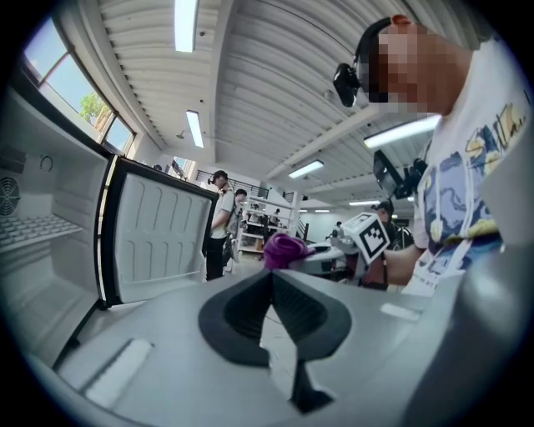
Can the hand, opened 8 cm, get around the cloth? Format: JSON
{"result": true}
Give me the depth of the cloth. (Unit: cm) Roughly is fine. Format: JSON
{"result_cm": 21}
